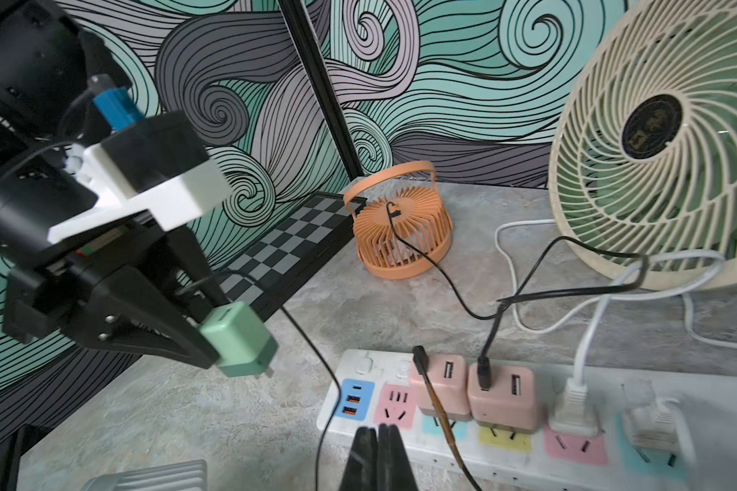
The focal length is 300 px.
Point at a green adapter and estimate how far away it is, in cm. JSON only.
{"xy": [236, 332], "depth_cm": 19.7}
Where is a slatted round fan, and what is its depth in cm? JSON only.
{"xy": [673, 168], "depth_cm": 22.5}
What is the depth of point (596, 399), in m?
0.217
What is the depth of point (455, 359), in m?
0.222
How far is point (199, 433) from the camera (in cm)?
35.9
